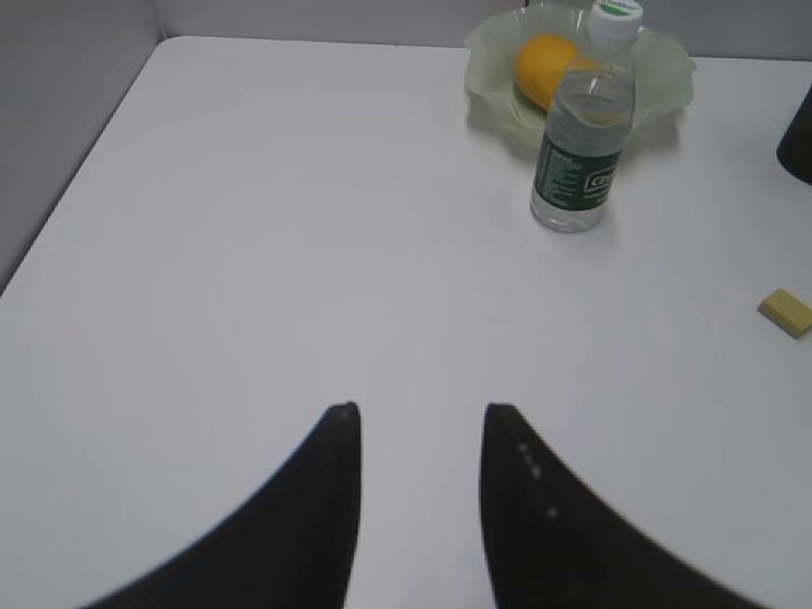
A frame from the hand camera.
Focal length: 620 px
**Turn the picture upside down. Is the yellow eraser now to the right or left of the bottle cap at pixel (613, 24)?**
Left

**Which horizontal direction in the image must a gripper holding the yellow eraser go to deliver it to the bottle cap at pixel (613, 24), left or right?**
Left

